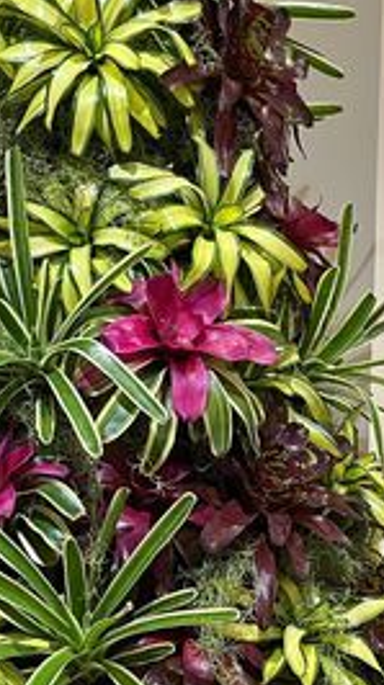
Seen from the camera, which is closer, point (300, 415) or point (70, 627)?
point (70, 627)

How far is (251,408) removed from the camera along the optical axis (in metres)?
1.84

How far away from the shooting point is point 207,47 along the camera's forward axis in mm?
2019

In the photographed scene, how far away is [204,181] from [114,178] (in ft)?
0.45

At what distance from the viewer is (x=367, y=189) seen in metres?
3.31

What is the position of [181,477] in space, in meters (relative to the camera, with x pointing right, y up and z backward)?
(-0.02, -0.21, -1.85)

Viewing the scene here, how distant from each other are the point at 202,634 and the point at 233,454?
0.32 metres

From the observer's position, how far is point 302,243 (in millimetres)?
2120

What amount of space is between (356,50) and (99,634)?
83.9 inches

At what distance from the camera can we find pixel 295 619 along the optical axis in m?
1.83

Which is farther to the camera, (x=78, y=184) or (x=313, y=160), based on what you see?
(x=313, y=160)

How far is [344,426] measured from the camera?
2188 millimetres

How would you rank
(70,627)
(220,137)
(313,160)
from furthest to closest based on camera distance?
(313,160) > (220,137) > (70,627)

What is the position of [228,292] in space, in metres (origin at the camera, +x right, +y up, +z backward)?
(0.05, 0.07, -1.88)

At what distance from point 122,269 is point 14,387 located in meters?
0.24

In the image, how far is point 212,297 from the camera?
72.8 inches

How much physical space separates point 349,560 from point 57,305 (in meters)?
0.63

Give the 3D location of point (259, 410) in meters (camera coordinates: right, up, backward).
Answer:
(0.10, -0.11, -1.88)

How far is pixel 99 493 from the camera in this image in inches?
71.1

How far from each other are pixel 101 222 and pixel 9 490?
44 centimetres

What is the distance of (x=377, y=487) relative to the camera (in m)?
2.12

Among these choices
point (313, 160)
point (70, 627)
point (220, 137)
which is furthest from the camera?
point (313, 160)

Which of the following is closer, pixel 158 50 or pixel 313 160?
pixel 158 50
